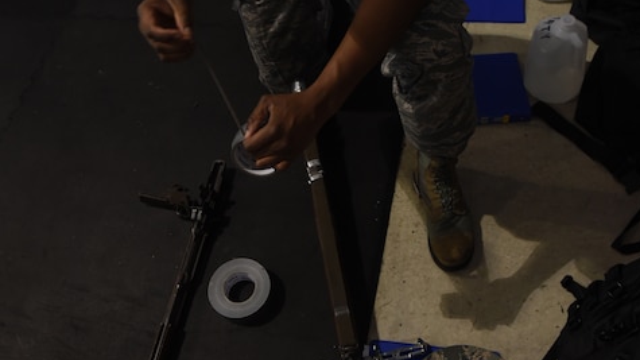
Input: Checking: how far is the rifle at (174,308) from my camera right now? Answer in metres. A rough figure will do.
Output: 1.68 metres.
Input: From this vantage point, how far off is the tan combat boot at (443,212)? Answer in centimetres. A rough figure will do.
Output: 170 centimetres.
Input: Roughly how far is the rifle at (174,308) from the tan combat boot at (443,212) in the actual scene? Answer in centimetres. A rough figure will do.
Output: 56 centimetres.
